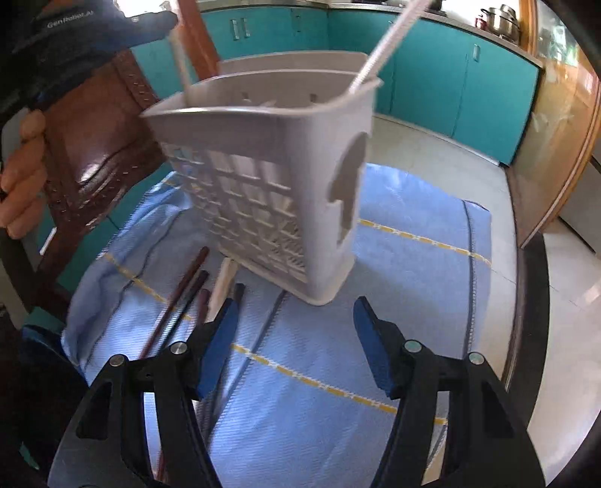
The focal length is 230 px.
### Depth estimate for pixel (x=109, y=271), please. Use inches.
7.9 in

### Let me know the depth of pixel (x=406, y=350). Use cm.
7.0 cm

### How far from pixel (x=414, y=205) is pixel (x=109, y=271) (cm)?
34.7 cm

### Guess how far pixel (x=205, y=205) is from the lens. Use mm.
158 mm

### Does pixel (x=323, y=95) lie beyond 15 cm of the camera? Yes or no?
no

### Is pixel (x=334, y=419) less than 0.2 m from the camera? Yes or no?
yes

